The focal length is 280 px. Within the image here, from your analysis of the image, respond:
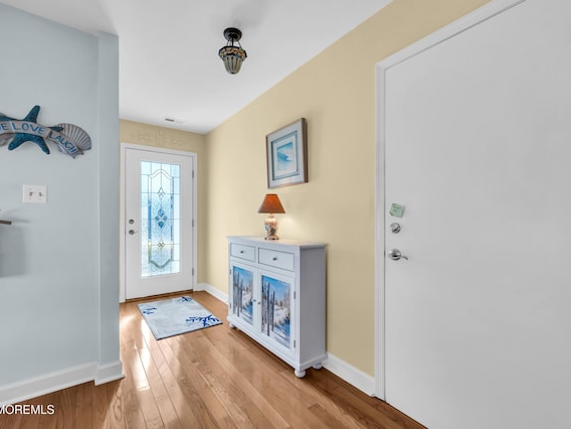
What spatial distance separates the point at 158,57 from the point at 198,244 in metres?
2.60

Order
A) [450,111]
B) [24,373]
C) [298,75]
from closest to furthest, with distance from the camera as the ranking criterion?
[450,111] → [24,373] → [298,75]

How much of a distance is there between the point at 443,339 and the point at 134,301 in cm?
357

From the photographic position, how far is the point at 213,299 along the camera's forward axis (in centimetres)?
379

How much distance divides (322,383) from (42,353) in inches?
72.7

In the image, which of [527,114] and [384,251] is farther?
[384,251]

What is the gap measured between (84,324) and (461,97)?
2671 mm

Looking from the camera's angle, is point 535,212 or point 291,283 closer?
point 535,212

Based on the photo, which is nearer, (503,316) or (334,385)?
(503,316)

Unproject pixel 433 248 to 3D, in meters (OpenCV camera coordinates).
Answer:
(0.77, 0.18, 1.50)

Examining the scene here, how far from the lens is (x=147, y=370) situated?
2.03m

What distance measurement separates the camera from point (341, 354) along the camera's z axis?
202 cm

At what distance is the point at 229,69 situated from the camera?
75.3 inches

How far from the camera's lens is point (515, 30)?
4.00 ft

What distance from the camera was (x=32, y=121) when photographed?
1725mm

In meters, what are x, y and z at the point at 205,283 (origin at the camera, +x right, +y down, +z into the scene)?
(-1.21, 1.04, 4.22)

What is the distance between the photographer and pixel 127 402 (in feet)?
5.50

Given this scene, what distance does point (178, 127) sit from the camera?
3.92 m

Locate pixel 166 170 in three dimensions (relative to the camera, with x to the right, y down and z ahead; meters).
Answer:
(-1.68, -0.62, 3.92)

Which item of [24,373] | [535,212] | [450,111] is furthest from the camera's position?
[24,373]

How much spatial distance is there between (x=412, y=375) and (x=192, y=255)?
131 inches

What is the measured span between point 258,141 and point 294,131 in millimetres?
686

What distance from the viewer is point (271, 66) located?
240 centimetres
